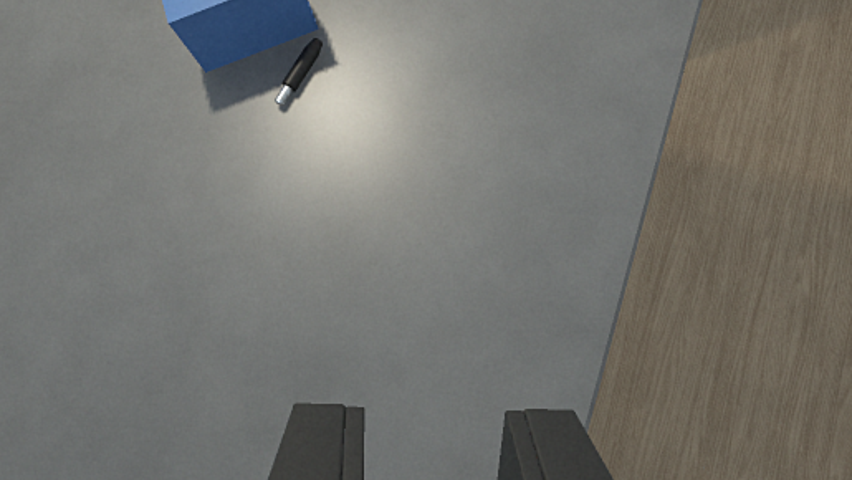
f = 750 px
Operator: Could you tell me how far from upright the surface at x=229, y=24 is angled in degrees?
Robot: 0 deg
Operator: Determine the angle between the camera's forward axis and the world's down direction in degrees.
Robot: 17 deg
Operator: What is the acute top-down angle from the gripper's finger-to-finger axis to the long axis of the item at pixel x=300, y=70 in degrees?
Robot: 61 deg
